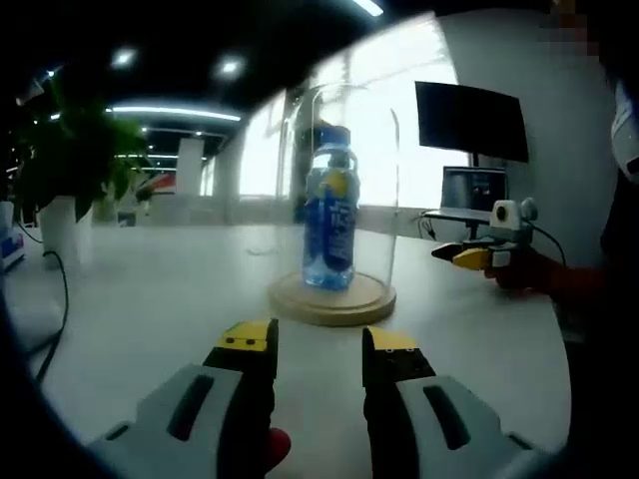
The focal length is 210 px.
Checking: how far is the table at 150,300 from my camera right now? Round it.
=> Approximately 19 centimeters.
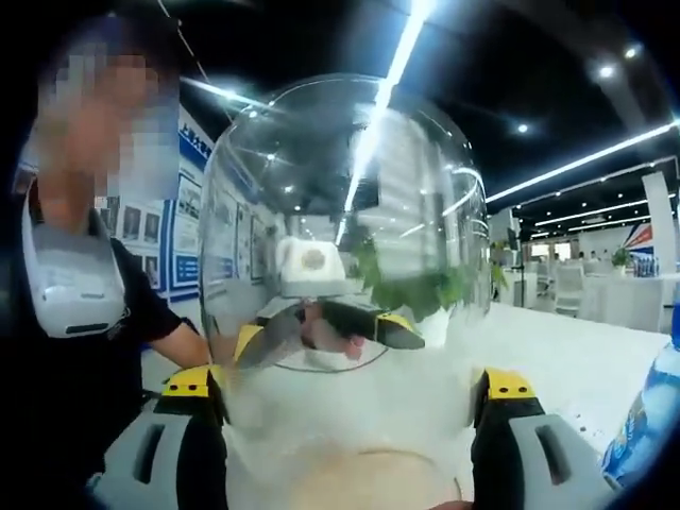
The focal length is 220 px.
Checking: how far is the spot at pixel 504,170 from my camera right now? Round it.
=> Approximately 291 centimeters.
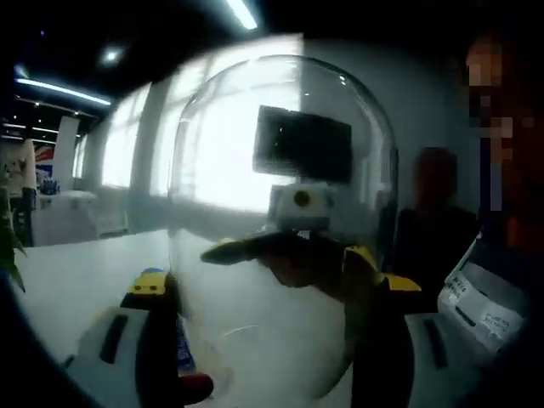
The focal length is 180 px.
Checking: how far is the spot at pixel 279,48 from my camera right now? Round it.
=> Approximately 136 centimeters.
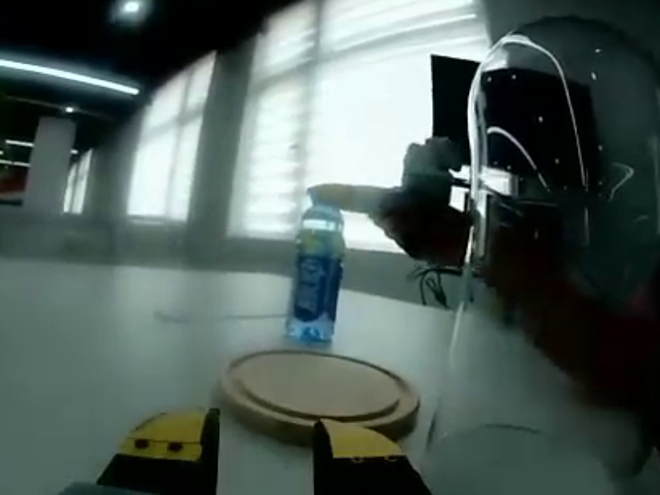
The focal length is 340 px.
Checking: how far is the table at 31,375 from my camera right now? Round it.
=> Approximately 17 centimeters.
